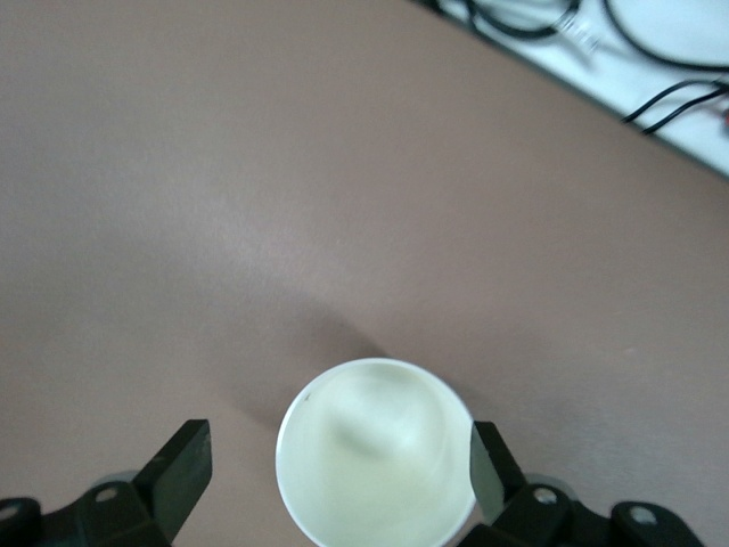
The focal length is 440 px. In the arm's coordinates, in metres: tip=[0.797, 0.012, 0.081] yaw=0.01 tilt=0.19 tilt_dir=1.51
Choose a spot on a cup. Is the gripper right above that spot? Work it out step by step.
Cup: at (373, 447)
Where the gripper would land: (347, 407)
Gap right in the picture ≈ 0.014 m
Gap up in the picture ≈ -0.021 m
Picture right, in the arm's axes = (cos(yaw), sin(yaw)) = (cos(0.01), sin(0.01)) = (1.000, 0.010)
Picture up, in the arm's axes = (-sin(yaw), cos(yaw)) = (-0.010, 1.000)
Move = gap right × picture right + gap up × picture up = 0.014 × (1.000, 0.010) + (-0.021) × (-0.010, 1.000) = (0.014, -0.021) m
Goal = tip + move = (0.797, 0.012) + (0.014, -0.021) = (0.811, -0.009) m
Length of the move = √(0.014² + (-0.021)²) = 0.025 m
Lined up (within 0.02 m)? 0.025 ≥ 0.02, so no
